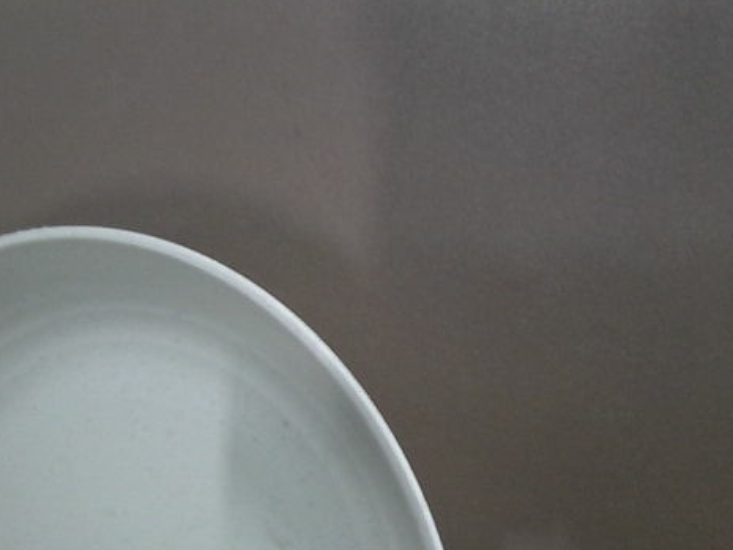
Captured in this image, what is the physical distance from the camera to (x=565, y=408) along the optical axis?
190mm

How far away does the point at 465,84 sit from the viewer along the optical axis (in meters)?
0.203

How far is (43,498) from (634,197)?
18.5 cm

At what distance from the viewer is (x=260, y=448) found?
195 mm

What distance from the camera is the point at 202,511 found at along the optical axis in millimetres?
198

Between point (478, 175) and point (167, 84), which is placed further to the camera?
point (167, 84)

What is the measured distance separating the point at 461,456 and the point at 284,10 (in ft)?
0.450

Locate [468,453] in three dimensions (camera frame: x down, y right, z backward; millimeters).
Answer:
(48, 28, -194)

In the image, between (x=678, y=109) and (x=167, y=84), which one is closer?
(x=678, y=109)

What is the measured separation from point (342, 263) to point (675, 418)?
0.098m

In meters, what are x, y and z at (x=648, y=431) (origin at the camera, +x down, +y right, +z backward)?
(0.041, 0.073, -0.186)

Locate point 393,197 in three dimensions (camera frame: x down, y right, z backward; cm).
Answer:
(-2.2, 0.8, -20.5)

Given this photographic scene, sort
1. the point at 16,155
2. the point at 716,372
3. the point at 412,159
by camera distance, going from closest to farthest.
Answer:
1. the point at 716,372
2. the point at 412,159
3. the point at 16,155

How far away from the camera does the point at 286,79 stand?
8.43 inches

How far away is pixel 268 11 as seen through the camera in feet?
0.712

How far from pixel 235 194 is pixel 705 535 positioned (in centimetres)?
15.7

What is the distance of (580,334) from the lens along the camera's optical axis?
0.627ft

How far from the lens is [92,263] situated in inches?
7.72

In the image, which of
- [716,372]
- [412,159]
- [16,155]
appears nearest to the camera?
[716,372]

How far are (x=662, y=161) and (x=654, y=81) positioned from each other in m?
0.022

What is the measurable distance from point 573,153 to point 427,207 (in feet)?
0.137

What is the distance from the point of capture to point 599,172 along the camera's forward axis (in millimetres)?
194

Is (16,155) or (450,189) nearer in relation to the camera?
(450,189)
